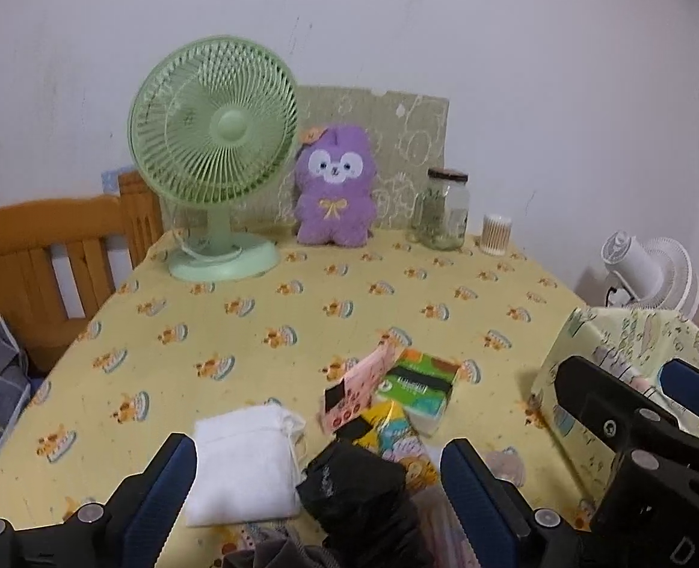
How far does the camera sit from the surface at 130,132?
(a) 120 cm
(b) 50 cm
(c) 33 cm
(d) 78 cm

c

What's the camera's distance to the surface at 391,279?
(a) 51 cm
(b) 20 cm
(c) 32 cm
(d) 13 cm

a

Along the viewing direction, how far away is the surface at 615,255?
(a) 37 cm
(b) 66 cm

b

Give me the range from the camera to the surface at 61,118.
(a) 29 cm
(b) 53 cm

b

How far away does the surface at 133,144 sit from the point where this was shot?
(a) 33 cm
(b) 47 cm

a

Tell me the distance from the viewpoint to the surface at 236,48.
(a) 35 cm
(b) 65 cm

a

